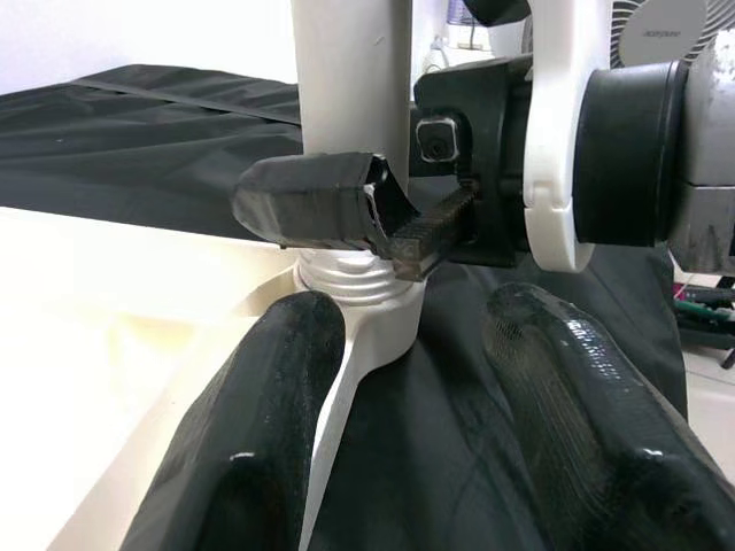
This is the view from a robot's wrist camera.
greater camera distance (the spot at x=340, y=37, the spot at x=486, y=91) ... The spot at x=340, y=37.
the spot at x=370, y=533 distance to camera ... 16.4 cm.
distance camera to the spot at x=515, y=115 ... 12.0 cm.
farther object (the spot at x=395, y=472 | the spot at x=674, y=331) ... The spot at x=674, y=331.
